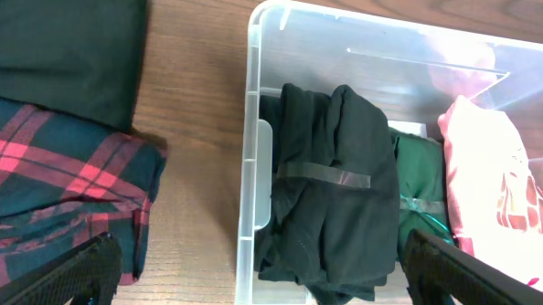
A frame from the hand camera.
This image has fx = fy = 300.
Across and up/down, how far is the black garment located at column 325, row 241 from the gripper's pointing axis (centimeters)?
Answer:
Right: 5.5 centimeters, down: 10.2 centimeters
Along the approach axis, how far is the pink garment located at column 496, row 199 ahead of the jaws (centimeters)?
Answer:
Roughly 17.3 centimeters
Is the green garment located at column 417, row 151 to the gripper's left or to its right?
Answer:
Right
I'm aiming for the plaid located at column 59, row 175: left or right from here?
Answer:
Left
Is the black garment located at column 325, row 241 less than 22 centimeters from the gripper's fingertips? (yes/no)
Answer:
Yes
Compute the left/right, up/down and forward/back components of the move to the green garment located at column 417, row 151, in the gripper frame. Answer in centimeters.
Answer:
Right: 16.7 centimeters, down: 7.2 centimeters, forward: 20.0 centimeters
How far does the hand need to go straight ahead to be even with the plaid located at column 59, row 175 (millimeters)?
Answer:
Roughly 142 millimeters
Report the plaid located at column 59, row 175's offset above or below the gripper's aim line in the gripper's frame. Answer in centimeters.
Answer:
Down: 6.6 centimeters
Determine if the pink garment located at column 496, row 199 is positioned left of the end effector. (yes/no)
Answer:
No
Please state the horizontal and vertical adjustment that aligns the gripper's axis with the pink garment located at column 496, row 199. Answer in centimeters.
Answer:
Right: 24.6 centimeters, down: 11.4 centimeters
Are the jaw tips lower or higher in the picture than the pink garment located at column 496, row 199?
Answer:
Lower
